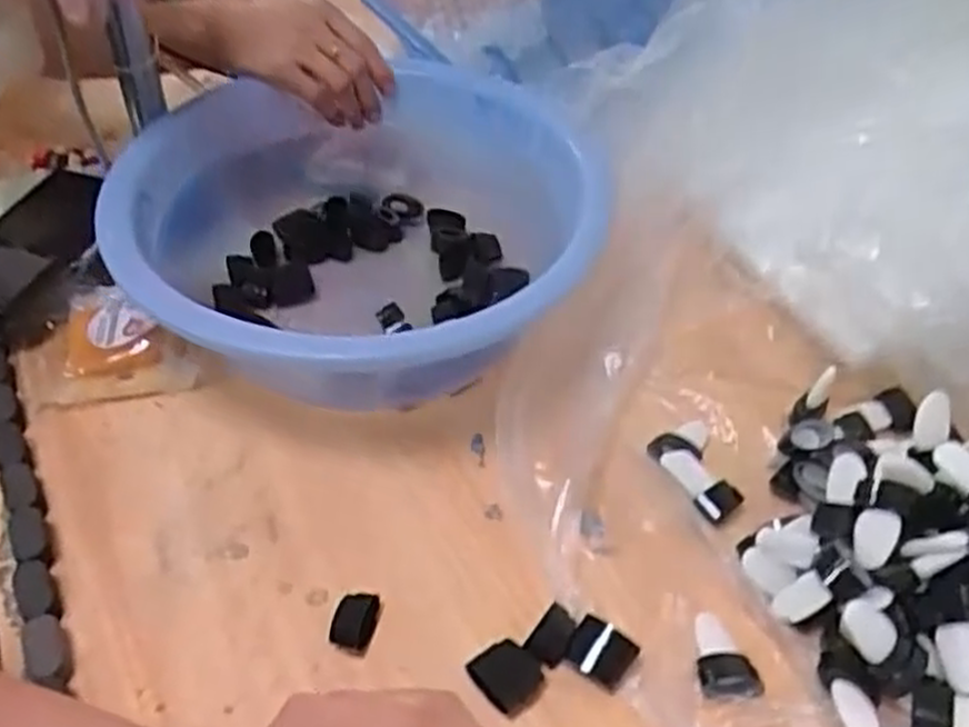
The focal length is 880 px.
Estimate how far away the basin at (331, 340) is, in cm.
61.9
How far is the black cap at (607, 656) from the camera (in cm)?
46.7
